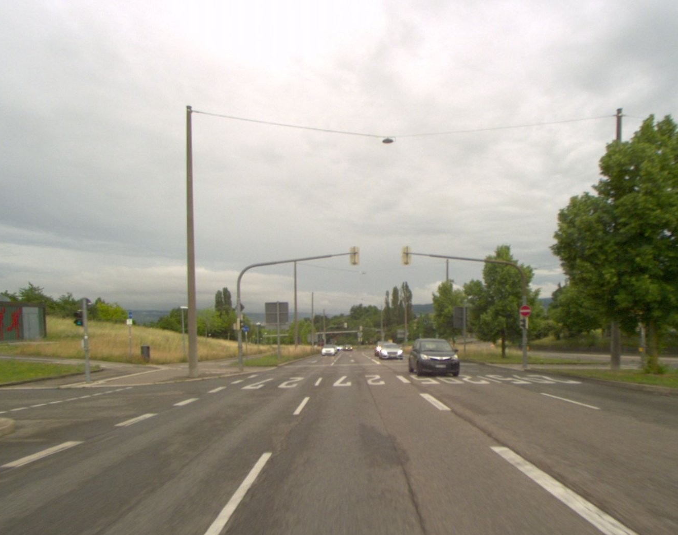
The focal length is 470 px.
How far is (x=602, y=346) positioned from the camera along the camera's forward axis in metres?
55.3

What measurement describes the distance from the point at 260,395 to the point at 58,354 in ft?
59.8

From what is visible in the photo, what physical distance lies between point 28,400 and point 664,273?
74.0 feet

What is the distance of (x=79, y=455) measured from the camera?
7114 millimetres

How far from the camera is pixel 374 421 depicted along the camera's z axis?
9.18m

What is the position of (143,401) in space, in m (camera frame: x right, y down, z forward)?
(-5.79, 4.02, 13.77)

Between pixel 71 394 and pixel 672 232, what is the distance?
2098 cm

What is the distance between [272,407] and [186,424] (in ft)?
8.37

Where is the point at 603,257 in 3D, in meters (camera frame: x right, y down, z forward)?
(9.55, -0.31, 16.66)

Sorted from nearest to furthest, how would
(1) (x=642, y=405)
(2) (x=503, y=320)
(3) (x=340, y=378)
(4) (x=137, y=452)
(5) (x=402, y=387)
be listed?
(4) (x=137, y=452)
(1) (x=642, y=405)
(5) (x=402, y=387)
(3) (x=340, y=378)
(2) (x=503, y=320)

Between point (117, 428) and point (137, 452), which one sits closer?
point (137, 452)

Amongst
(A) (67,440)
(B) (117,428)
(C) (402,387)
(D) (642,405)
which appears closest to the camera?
(A) (67,440)

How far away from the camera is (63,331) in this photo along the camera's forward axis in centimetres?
4339

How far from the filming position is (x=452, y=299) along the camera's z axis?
1983 inches

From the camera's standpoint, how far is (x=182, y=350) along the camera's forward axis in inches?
1525

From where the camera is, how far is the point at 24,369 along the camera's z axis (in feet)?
67.2

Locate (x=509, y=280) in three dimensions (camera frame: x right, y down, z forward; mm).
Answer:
(12094, 1018, 32818)

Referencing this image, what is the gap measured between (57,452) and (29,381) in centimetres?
1214

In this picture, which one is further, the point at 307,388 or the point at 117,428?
the point at 307,388

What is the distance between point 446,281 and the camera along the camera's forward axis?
5153cm

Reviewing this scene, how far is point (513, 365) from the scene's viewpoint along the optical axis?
1107 inches

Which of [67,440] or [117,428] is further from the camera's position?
[117,428]

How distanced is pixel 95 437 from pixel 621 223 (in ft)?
57.3
